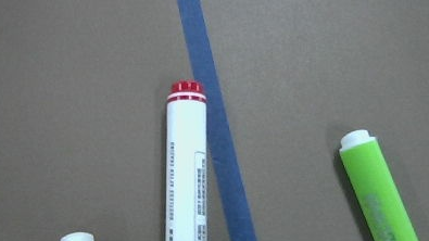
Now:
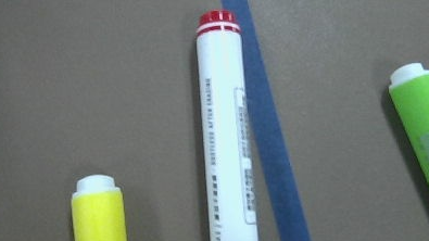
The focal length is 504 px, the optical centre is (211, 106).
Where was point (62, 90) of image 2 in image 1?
[49, 152]
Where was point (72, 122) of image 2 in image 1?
[57, 181]
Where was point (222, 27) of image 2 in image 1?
[189, 97]
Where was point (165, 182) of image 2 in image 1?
[140, 237]
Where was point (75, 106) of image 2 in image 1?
[60, 167]
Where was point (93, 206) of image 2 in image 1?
out of view
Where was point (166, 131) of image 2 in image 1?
[141, 190]
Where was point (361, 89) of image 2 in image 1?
[315, 151]
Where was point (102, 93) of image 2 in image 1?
[85, 155]
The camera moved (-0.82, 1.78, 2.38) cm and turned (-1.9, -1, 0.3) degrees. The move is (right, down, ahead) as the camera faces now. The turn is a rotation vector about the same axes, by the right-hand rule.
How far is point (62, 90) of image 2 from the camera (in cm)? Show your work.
In image 1: (49, 152)
Lens distortion: small
With the camera's turn undone = (49, 152) rotated by (1.9, 1, -0.3) degrees = (59, 136)
Shift in y = 136 − 90 = 46 px
Pixels from centre = 136 − 106 = 30 px
Depth = (focal length × move down − pixels from centre × move ahead) / shift = (504 × 1.78 − 30 × 2.38) / 46 = (897.12 − 71.4) / 46 = 825.72 / 46 = 18.0 cm
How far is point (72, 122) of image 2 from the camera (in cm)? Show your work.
In image 1: (57, 181)
Lens distortion: small
With the camera's turn undone = (57, 181) rotated by (1.9, 1, -0.3) degrees = (68, 164)
Shift in y = 164 − 122 = 42 px
Pixels from centre = 164 − 106 = 58 px
Depth = (focal length × move down − pixels from centre × move ahead) / shift = (504 × 1.78 − 58 × 2.38) / 42 = (897.12 − 138.04) / 42 = 759.08 / 42 = 18.1 cm
